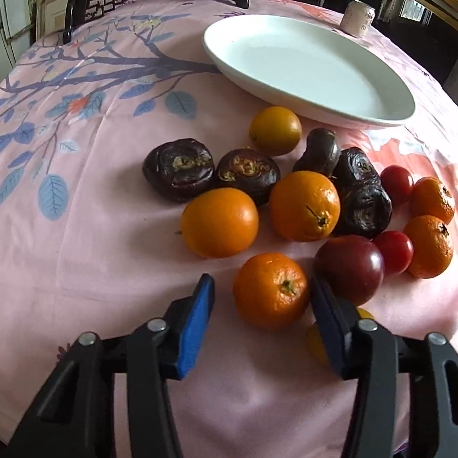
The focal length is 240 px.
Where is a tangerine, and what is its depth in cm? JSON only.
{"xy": [270, 290], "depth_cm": 10.3}
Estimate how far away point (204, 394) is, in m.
0.094
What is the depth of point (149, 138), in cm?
16.4
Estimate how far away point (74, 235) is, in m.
0.119
